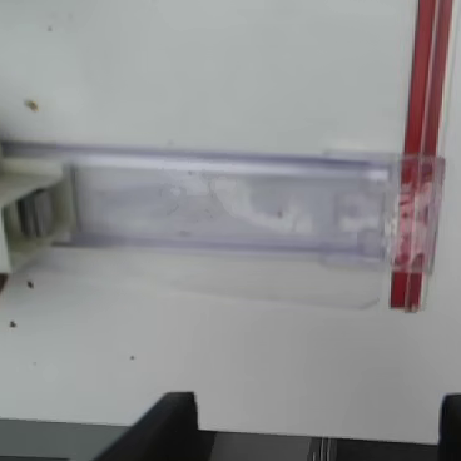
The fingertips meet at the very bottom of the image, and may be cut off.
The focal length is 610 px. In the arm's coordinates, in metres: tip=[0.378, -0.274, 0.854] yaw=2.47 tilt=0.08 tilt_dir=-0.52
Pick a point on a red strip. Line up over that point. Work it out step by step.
Red strip: at (419, 117)
Where the gripper would land: (341, 266)
Gap right in the image: about 0.023 m
Gap up in the image: about 0.049 m
Image right, in the arm's axes = (cos(yaw), sin(yaw)) = (cos(2.47), sin(2.47)) = (-0.783, 0.622)
Image up, in the arm's axes = (-sin(yaw), cos(yaw)) = (-0.622, -0.783)
Move = gap right * image right + gap up * image up = 0.023 * (-0.783, 0.622) + 0.049 * (-0.622, -0.783) = (-0.048, -0.024) m
Goal = tip + move = (0.378, -0.274) + (-0.048, -0.024) = (0.330, -0.298) m
Distance to move = sqrt((-0.048)^2 + (-0.024)^2) = 0.054 m
Lined up before moving (within 0.02 m)? 0.054 >= 0.02, so no
